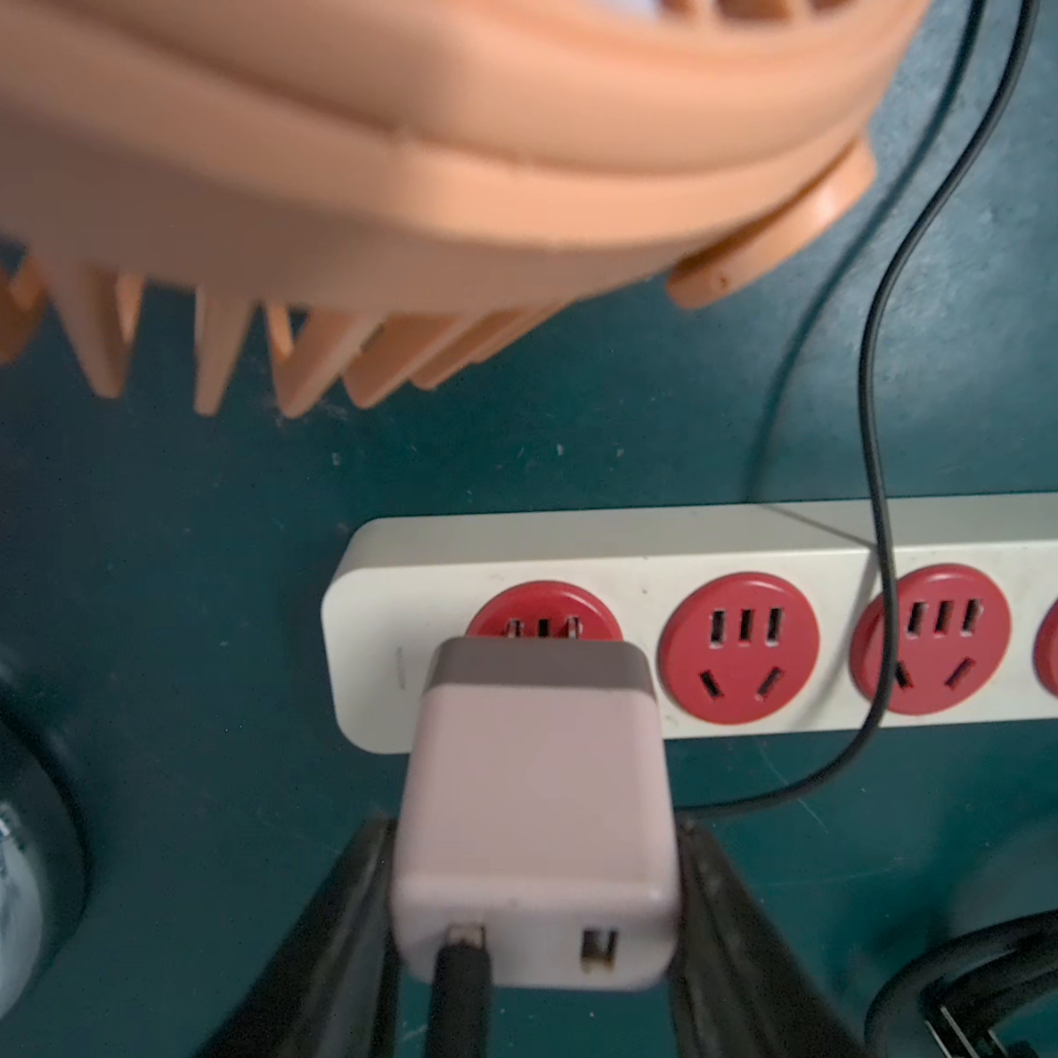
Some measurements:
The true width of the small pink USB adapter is 1.5 inches.
